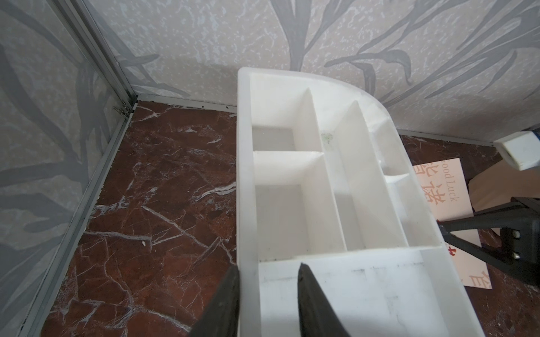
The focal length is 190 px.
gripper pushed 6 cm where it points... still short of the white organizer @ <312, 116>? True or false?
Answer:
True.
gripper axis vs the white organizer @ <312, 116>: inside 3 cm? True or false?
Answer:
False.
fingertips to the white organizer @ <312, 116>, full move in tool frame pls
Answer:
Right: 3.9 cm, up: 5.0 cm, forward: 10.8 cm.
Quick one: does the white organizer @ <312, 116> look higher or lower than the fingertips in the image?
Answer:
Higher.
